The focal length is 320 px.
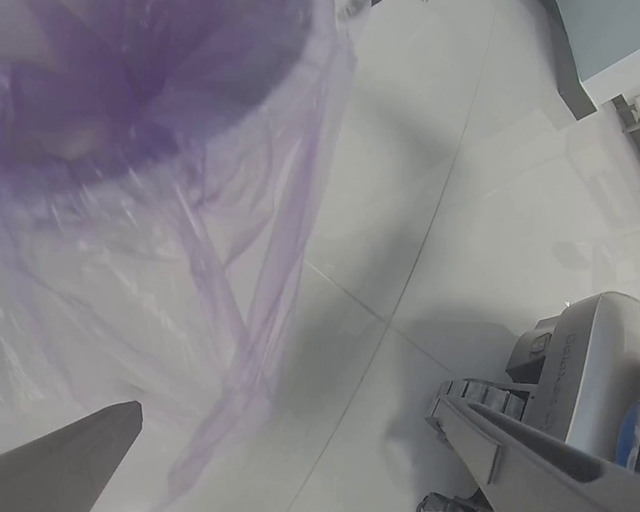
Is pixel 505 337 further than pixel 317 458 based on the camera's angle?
Yes

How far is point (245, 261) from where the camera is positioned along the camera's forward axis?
32.9 centimetres

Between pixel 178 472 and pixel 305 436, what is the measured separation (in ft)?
0.444

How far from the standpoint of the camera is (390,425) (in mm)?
357

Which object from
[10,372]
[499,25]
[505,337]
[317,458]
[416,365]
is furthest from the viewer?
[499,25]

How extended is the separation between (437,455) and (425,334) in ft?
0.546

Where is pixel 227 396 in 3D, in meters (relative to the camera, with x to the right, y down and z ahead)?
(-0.090, 0.141, 0.297)

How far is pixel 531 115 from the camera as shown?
29.11 inches

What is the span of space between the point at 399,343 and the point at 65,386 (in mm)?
367

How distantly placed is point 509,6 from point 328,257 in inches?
56.58

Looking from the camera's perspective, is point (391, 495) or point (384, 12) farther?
point (384, 12)

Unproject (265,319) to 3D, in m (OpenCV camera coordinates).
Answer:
(-0.056, 0.066, 0.326)

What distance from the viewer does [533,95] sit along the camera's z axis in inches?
31.13

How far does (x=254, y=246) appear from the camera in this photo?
1.108 feet

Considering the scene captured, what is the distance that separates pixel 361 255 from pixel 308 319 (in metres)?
0.103

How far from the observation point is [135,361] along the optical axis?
0.864ft

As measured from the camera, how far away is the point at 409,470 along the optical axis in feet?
1.169

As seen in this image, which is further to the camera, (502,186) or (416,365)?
(502,186)

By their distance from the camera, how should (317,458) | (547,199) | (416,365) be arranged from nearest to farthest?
(317,458) → (416,365) → (547,199)

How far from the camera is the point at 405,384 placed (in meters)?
0.376

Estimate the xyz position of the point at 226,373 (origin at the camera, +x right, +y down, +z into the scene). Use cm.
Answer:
(-9.1, 11.8, 30.1)

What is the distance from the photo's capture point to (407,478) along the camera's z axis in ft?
1.156

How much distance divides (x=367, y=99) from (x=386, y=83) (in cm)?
6.7
